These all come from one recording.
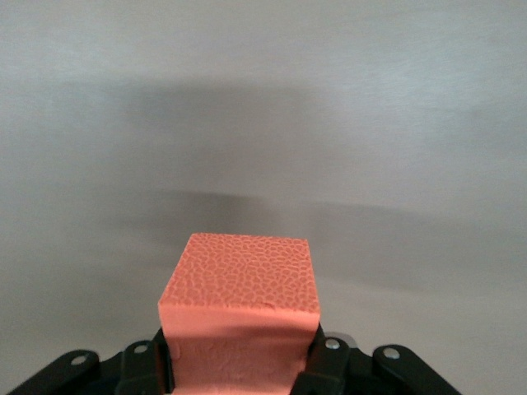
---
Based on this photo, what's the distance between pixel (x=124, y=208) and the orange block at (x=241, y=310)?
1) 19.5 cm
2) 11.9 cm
1
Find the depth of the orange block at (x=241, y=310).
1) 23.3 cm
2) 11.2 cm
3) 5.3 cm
2
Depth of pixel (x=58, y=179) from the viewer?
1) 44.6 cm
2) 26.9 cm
2
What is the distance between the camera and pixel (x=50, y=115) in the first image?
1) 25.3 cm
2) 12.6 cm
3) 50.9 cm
1
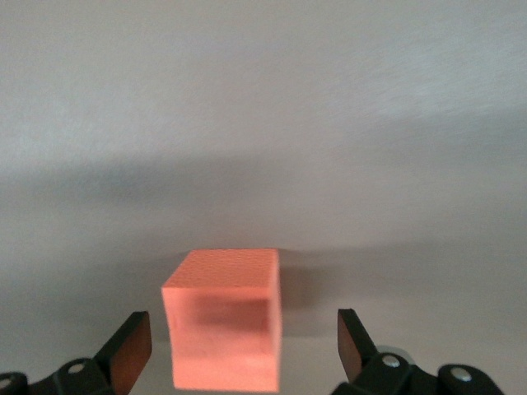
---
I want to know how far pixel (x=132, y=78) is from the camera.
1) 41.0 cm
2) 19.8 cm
2
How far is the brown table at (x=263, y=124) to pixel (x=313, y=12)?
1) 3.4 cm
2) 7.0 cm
2
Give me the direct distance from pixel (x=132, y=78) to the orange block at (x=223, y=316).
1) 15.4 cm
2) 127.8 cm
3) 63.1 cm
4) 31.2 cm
1
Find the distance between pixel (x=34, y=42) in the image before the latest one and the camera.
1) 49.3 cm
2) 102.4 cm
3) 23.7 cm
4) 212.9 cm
3
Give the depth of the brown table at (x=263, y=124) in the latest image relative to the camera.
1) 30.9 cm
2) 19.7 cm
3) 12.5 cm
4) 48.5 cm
2
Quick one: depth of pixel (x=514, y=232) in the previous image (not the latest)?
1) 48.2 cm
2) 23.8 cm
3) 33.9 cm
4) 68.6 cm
2
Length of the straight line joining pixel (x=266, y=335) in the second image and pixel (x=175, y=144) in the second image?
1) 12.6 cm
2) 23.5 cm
1
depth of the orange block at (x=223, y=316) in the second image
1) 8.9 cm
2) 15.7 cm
2
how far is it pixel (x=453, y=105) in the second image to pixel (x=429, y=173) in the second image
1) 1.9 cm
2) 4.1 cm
2
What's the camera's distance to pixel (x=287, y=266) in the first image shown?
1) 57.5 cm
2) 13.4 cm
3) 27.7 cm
2
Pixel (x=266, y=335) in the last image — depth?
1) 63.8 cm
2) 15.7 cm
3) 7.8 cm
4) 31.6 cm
2
